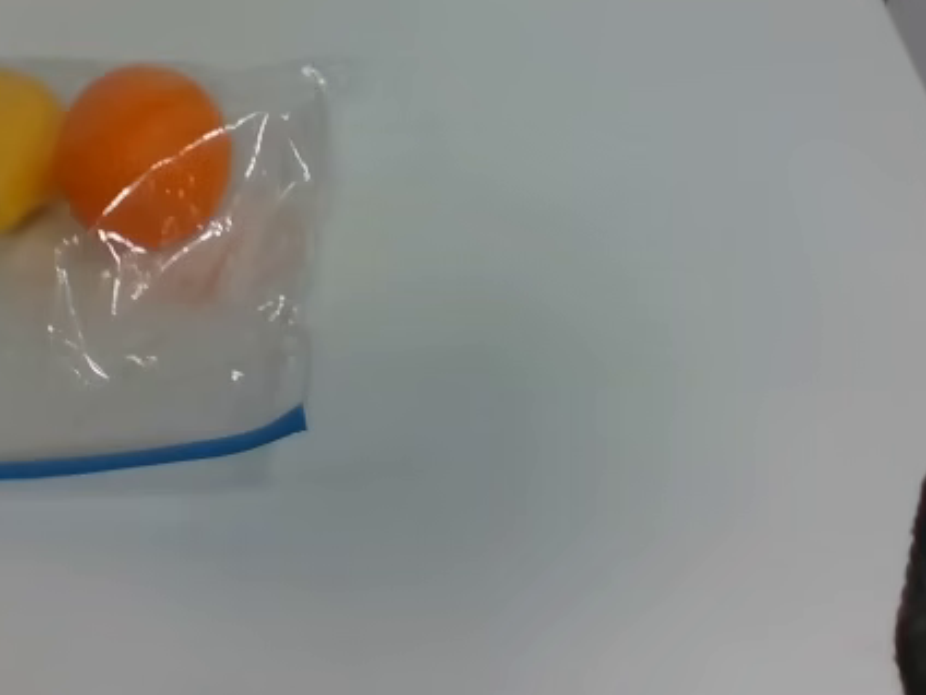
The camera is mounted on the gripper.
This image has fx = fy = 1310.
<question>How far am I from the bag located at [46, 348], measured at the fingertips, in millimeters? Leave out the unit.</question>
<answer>430</answer>
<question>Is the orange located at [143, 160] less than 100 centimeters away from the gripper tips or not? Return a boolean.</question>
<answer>true</answer>
